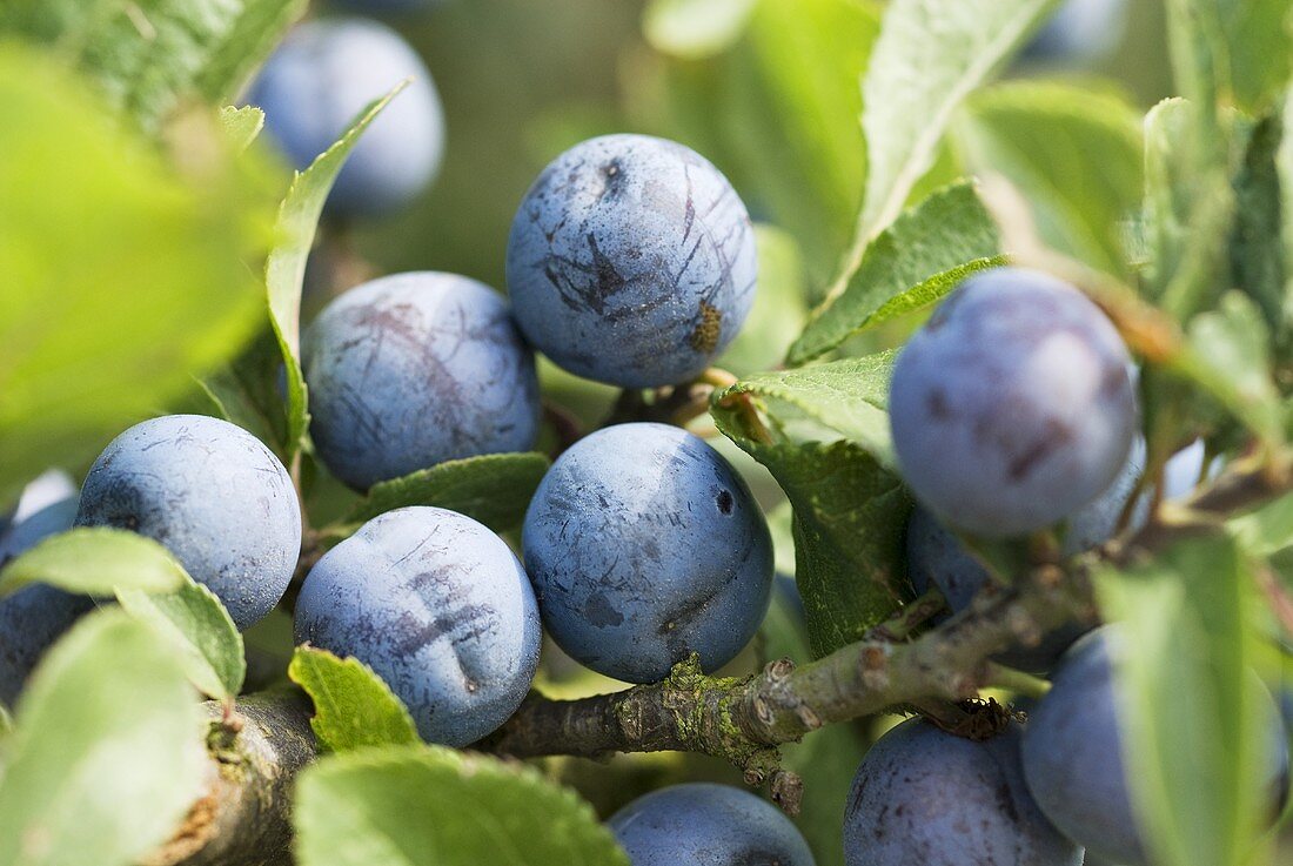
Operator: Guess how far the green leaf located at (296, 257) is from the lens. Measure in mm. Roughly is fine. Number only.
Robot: 121
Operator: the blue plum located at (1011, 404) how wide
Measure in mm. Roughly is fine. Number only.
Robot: 13
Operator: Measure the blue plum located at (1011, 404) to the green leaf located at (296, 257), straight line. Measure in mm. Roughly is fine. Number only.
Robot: 49
